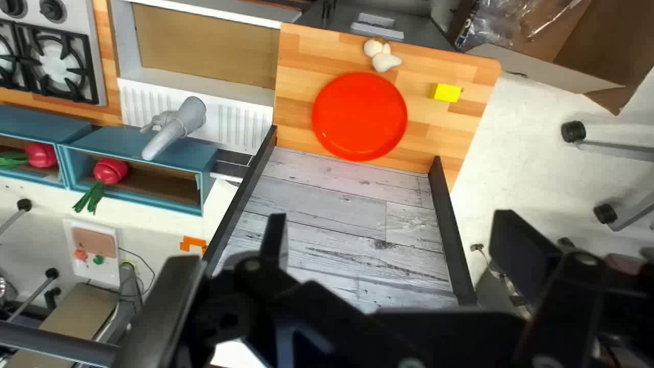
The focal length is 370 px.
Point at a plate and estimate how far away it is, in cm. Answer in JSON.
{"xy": [359, 116], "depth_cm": 73.6}
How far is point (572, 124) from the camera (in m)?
1.169
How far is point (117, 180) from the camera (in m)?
0.860
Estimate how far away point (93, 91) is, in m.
0.796
